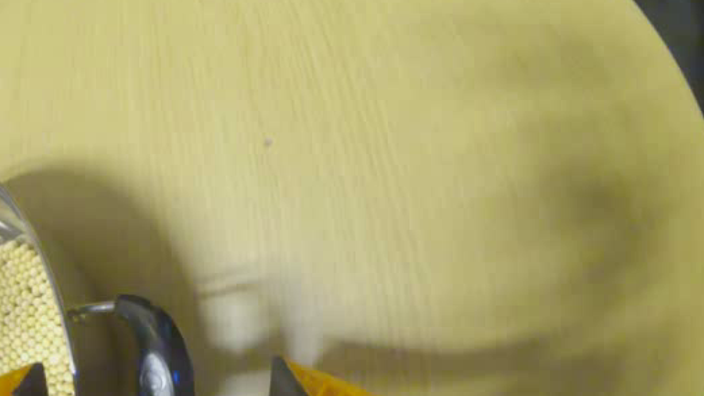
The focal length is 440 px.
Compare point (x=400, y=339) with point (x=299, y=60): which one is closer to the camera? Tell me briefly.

Point (x=400, y=339) is nearer the lens.

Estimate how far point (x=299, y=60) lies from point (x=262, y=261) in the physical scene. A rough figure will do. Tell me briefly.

~126 mm

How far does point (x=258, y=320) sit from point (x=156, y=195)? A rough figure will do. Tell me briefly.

Around 95 mm.

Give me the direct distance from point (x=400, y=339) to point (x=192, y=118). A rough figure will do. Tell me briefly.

That's roughly 171 mm.

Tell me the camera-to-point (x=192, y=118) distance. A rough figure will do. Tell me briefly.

I'd estimate 227 mm.

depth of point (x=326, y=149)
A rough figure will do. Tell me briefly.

Roughly 215 mm.

